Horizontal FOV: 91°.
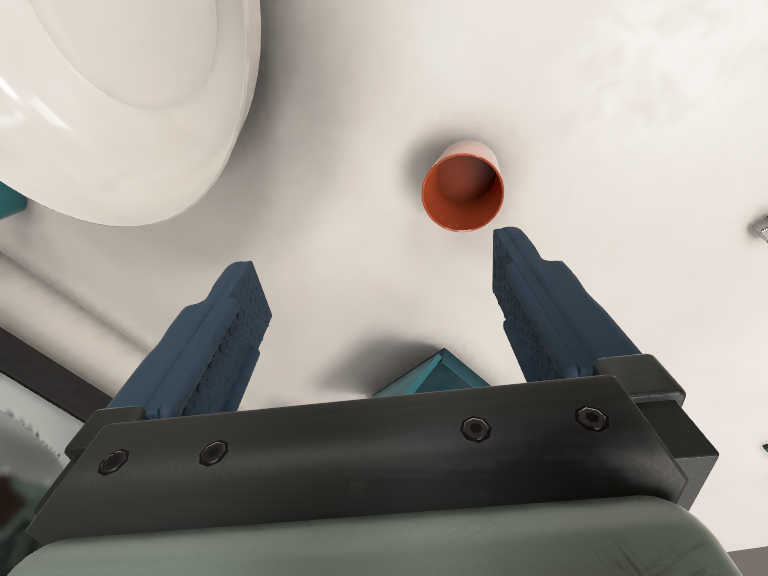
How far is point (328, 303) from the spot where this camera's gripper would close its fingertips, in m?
0.422

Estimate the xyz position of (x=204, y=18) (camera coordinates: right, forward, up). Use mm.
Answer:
(-184, 384, 276)

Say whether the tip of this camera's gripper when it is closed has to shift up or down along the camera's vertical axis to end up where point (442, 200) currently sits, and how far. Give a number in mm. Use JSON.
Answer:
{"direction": "up", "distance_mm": 90}

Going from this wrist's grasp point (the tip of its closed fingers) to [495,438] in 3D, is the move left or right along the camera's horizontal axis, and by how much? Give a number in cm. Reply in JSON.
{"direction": "right", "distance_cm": 2.1}

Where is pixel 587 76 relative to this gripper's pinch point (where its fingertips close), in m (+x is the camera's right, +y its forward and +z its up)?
(0.188, 0.186, 0.186)

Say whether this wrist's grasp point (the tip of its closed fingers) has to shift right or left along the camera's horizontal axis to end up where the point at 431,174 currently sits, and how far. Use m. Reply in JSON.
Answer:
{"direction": "right", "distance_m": 0.051}

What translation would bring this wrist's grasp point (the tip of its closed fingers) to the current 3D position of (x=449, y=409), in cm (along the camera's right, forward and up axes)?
(1.5, -9.0, -2.6)

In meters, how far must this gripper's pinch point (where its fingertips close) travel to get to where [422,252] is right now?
0.333

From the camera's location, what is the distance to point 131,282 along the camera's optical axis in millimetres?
650

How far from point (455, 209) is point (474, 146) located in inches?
2.68

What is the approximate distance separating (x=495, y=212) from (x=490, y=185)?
66 mm

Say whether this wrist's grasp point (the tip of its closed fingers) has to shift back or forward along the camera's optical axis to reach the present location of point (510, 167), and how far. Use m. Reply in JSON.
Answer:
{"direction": "forward", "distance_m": 0.244}

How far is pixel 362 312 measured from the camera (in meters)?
0.560

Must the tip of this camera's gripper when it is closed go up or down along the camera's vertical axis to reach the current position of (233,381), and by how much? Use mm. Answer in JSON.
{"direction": "down", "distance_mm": 36}

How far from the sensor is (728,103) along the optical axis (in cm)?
32.6

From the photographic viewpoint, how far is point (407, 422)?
0.062m

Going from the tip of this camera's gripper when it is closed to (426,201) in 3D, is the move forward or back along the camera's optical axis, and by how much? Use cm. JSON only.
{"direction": "forward", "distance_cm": 21.6}

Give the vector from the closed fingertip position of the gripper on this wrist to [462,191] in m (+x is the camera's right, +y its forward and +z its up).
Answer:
(0.091, 0.262, 0.102)

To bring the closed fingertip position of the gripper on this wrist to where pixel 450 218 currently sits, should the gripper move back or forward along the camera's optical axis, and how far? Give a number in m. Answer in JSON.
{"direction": "forward", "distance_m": 0.234}

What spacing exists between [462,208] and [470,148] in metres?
0.072
